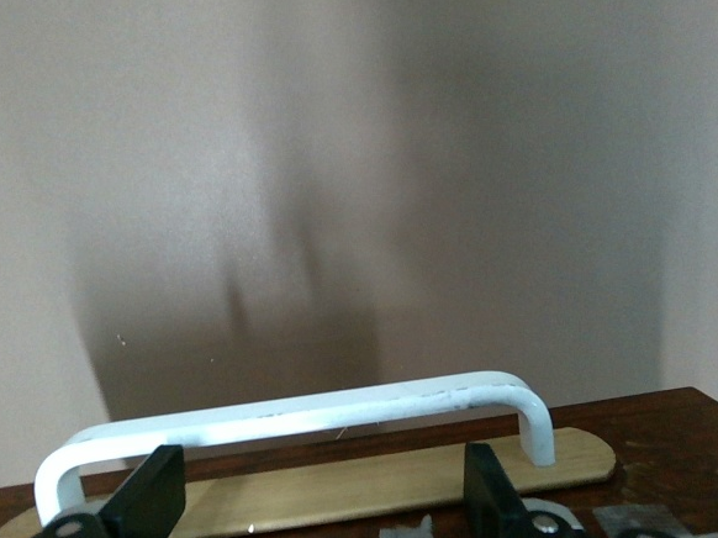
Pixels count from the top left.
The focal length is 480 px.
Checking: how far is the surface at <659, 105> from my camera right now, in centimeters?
27.2 centimeters.

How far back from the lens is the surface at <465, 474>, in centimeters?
14.6 centimeters.

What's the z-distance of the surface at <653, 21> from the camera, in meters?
0.261 meters.

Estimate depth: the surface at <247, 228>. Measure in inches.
10.9 inches.

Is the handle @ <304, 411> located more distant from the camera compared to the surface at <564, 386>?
No.

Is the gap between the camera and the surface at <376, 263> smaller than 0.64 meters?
Yes.

